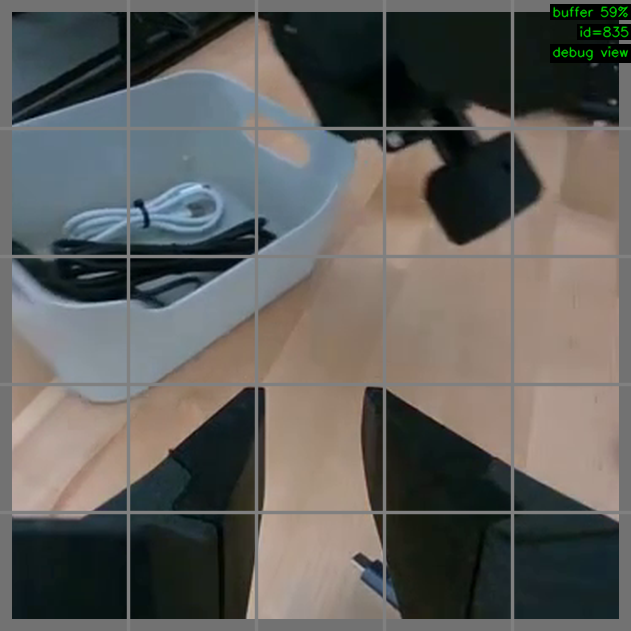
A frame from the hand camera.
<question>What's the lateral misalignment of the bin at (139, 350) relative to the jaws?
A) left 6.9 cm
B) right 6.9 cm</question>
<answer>A)</answer>
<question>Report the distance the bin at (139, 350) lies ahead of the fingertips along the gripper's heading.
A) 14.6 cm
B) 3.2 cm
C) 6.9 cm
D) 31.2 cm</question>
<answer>A)</answer>
